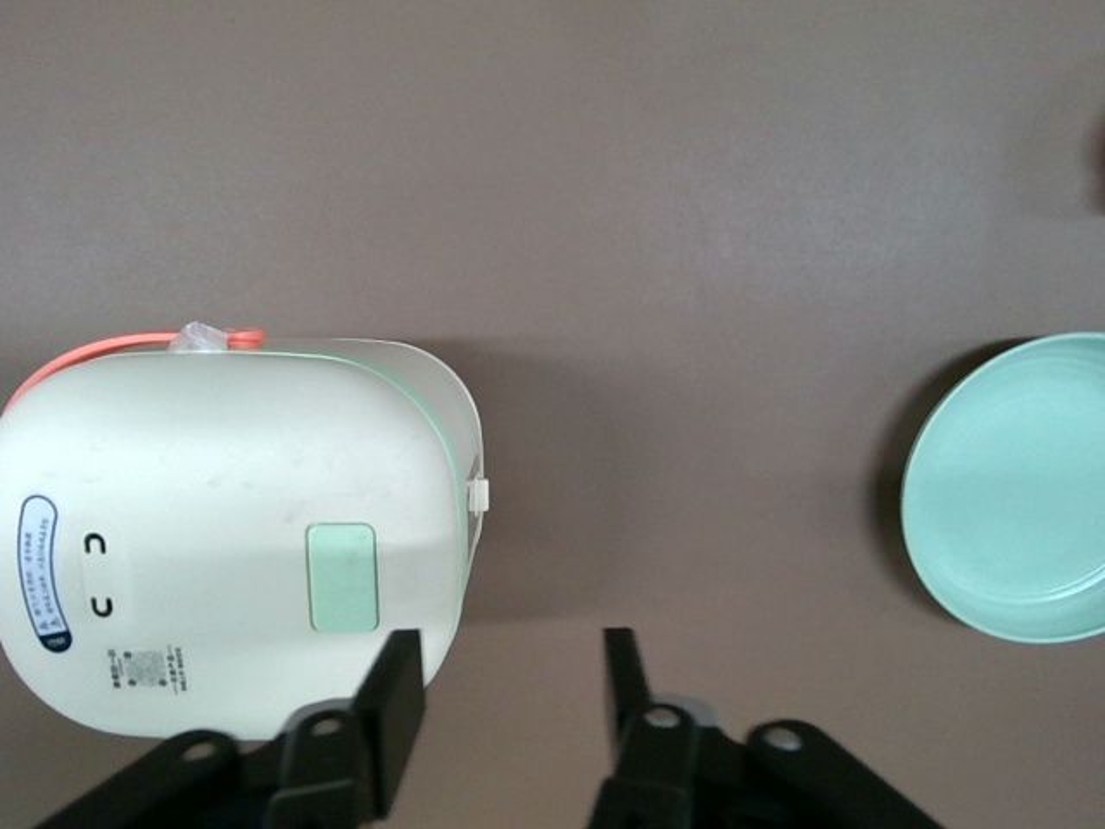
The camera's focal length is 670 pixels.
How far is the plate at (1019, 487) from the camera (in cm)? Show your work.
Actual size ≈ 18.4 cm
Opposite edges: (1002, 353), (1002, 638)
Size in the image = 638 - 353 = 285 px
Depth = focal length * actual size / size in the image = 670 * 18.4 / 285 = 43.3 cm
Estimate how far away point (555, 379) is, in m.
0.419
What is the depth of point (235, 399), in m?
0.242
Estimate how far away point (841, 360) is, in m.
0.415
